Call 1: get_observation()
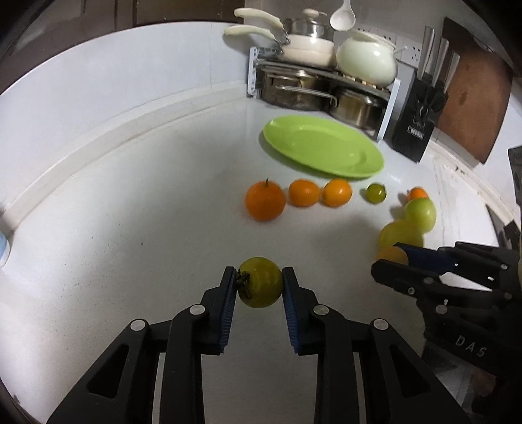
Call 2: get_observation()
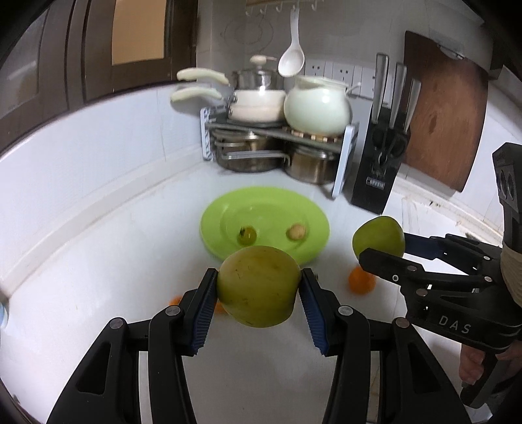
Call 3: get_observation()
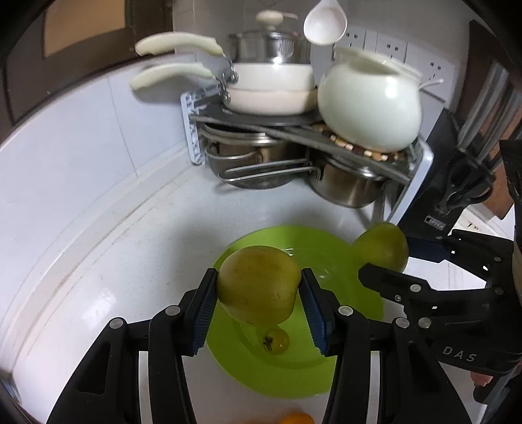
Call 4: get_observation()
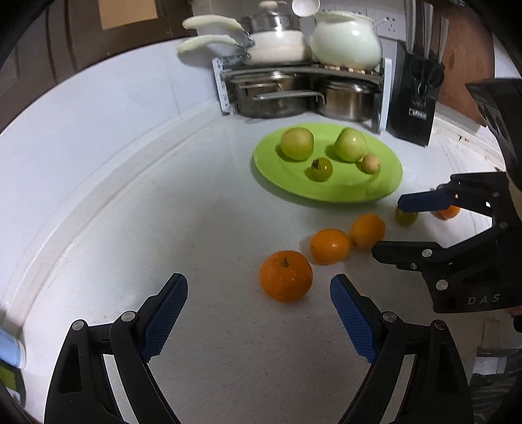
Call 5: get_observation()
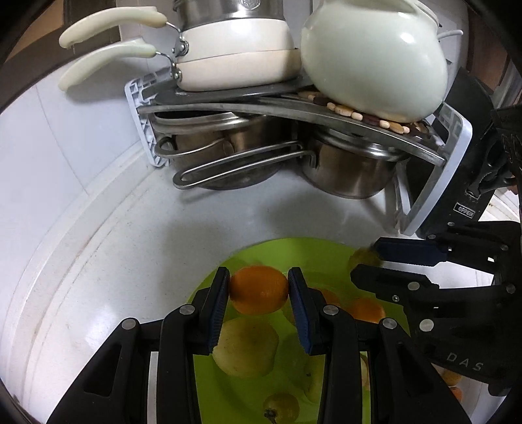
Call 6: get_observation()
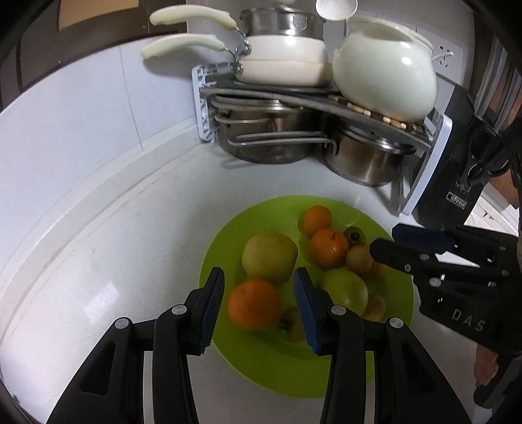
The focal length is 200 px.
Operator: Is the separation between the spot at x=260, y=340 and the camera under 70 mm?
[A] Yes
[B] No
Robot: B
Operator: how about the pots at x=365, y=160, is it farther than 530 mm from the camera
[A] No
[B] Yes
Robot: A
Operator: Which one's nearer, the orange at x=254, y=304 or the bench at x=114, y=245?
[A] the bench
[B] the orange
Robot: B
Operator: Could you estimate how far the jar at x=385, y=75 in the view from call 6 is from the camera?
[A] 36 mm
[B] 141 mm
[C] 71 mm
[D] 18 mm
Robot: B
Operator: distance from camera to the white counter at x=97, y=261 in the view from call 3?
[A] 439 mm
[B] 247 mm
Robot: B
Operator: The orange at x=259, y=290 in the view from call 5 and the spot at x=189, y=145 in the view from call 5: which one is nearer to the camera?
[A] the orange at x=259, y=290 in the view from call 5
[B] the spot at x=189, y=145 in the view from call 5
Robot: A
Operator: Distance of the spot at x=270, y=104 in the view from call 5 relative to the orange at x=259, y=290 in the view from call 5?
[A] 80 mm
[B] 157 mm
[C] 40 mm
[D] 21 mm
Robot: B
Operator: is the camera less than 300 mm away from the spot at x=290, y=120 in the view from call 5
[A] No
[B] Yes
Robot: B
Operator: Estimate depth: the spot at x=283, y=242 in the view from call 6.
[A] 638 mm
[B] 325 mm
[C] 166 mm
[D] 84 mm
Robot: C
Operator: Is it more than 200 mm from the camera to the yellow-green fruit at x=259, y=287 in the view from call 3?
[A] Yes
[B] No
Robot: B
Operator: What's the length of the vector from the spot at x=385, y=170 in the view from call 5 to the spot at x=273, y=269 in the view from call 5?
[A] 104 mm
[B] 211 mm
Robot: B
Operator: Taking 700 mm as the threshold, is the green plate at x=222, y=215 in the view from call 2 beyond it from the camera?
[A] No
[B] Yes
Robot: A
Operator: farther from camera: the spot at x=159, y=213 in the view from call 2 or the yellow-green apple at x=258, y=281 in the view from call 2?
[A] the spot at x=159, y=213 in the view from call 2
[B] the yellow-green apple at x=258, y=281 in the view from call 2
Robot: A
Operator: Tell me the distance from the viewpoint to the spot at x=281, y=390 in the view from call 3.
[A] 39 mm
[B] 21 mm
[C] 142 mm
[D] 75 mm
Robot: C
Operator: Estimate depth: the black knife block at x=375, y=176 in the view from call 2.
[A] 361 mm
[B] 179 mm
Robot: A
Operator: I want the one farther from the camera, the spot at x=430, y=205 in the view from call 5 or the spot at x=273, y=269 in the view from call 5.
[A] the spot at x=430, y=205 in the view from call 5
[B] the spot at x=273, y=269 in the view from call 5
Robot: A
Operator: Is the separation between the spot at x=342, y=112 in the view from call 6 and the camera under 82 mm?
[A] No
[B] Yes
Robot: A
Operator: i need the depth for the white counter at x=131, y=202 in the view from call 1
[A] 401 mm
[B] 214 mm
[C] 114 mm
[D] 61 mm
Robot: B
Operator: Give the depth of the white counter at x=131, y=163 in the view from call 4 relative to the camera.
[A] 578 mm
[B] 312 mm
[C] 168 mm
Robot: B
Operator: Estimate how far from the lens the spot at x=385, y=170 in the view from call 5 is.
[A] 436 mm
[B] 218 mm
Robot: B
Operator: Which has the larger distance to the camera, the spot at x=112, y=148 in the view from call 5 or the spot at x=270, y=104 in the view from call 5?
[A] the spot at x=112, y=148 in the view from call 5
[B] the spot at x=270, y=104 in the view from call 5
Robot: A
